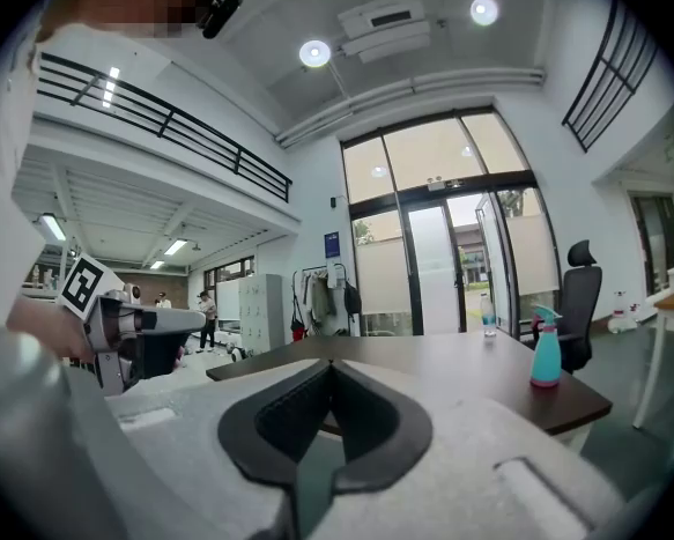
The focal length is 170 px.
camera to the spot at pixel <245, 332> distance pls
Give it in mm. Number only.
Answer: 3256
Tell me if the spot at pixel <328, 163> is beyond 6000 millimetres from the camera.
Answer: No.
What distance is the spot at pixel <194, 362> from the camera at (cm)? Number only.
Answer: 289.6
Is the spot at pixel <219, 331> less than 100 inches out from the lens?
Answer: No.
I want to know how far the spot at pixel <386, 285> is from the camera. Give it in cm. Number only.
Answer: 290.7
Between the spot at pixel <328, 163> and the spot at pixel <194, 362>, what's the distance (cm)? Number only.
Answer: 514.3
